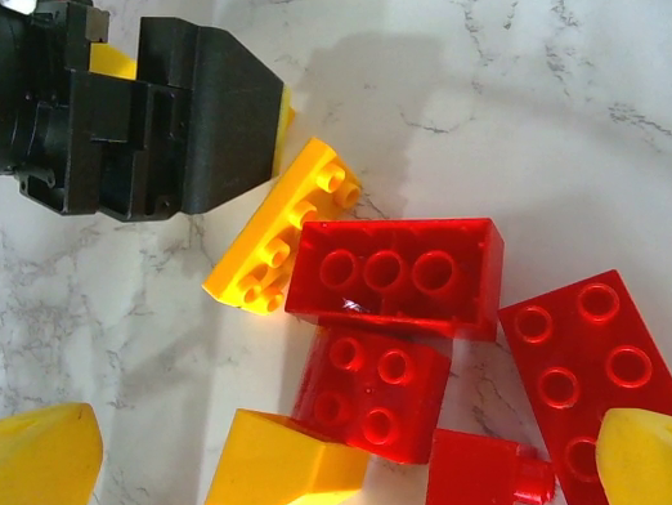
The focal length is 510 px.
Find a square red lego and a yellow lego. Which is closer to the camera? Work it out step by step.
Square red lego: at (370, 394), depth ~ 14.1 cm
Yellow lego: at (318, 187), depth ~ 17.6 cm
Compare the depths: 14.1 < 17.6
Closer to the camera: square red lego
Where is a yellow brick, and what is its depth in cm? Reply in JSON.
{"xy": [278, 477], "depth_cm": 13.3}
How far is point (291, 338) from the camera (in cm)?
18.6
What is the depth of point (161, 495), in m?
0.186
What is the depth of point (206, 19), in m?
0.296
